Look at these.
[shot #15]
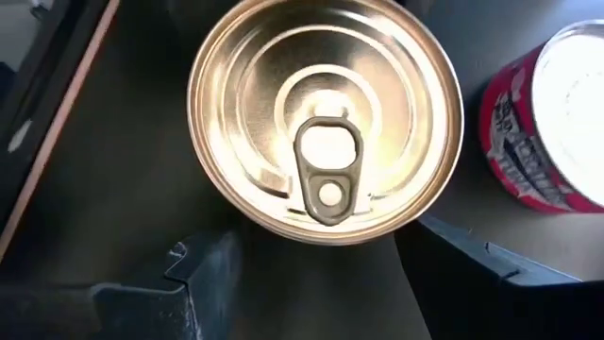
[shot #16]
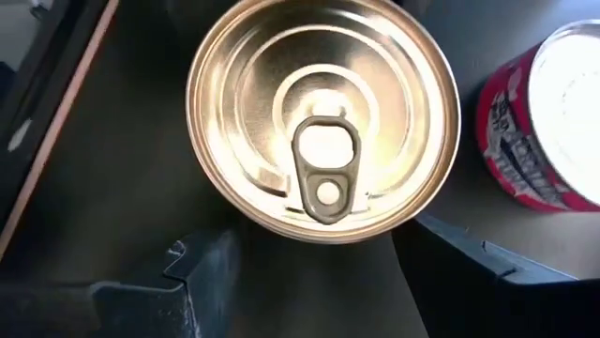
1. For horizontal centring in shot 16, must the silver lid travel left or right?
Left.
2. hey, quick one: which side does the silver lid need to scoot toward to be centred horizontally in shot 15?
Left.
